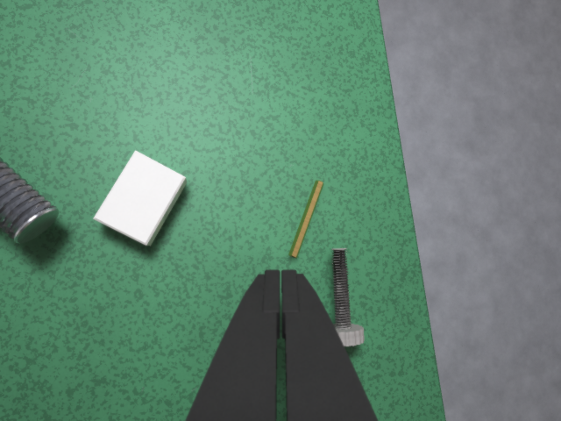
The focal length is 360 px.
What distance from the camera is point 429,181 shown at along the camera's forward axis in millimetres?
1009

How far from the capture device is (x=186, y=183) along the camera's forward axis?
17.8 centimetres

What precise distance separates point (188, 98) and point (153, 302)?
10.1cm

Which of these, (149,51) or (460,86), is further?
(460,86)

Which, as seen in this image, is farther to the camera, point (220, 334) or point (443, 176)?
point (443, 176)

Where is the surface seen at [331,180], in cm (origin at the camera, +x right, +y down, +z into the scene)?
(2.8, -1.6, 19.4)

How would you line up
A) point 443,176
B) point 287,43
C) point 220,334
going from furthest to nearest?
point 443,176 → point 287,43 → point 220,334

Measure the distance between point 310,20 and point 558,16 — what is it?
1418 millimetres

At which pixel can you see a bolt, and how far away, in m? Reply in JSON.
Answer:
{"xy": [343, 324], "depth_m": 0.174}

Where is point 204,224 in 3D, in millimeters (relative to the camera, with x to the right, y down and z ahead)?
(-37, 7, 177)

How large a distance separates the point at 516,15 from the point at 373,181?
131.1 cm

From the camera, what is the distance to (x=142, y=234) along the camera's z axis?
0.157 metres

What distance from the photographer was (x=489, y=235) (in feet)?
3.384

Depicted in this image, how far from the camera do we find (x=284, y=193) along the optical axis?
187 millimetres

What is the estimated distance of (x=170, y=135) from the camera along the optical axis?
0.178 m

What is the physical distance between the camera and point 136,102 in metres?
0.177

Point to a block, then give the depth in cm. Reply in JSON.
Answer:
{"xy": [141, 198], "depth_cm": 15.9}

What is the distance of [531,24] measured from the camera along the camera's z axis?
45.08 inches

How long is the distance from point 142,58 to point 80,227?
0.088 m
